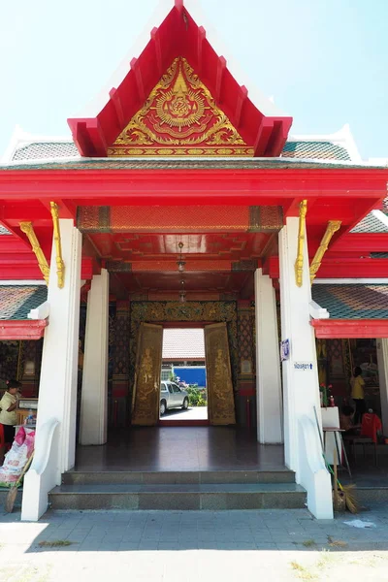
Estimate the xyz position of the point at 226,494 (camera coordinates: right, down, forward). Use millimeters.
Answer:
(342, 2140, 4727)

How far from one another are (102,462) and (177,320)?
5.20 m

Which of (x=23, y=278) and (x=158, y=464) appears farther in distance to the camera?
(x=23, y=278)

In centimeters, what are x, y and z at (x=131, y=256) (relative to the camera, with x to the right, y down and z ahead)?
(-108, -59, 772)

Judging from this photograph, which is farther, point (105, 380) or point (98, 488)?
point (105, 380)

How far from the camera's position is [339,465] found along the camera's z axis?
19.1 ft

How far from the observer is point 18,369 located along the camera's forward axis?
986 cm

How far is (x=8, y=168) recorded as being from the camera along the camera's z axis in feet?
16.4

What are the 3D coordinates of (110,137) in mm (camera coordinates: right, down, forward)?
(-1127, -2066, 6031)

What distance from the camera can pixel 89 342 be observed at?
7.49m

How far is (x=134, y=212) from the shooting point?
5695 millimetres

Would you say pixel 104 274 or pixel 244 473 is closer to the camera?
pixel 244 473

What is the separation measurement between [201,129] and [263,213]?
1.51m

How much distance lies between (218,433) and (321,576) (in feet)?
18.7

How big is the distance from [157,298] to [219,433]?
344 centimetres

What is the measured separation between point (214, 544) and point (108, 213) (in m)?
3.88

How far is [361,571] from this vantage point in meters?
3.29

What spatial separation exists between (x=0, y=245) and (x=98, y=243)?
5.64 ft

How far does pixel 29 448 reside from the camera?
206 inches

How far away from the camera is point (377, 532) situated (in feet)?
13.3

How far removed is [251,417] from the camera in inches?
392
